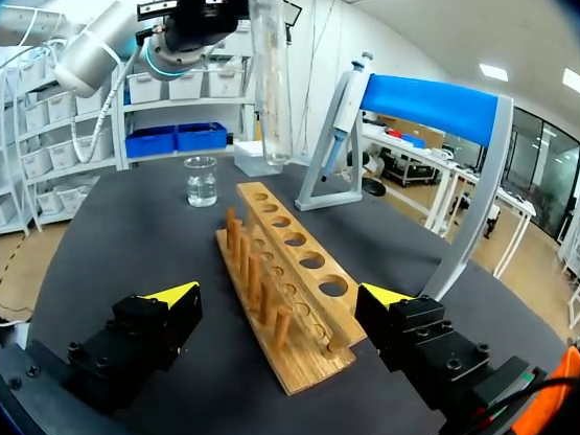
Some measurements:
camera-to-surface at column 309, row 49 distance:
81.8 in
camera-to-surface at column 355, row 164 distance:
17.5 in
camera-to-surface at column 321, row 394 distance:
5.6 in
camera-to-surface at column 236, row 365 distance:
6.4 in
